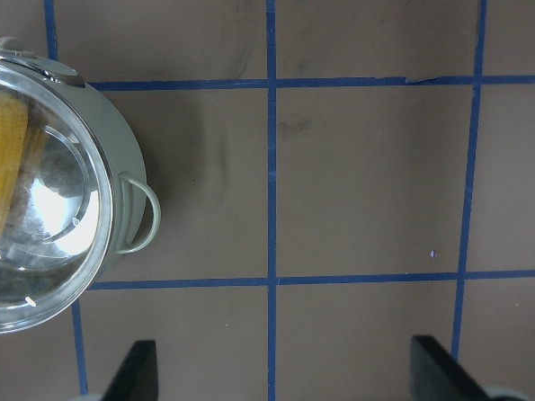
Fingertips: closer than 17 centimetres to the lid? (Y/N)
N
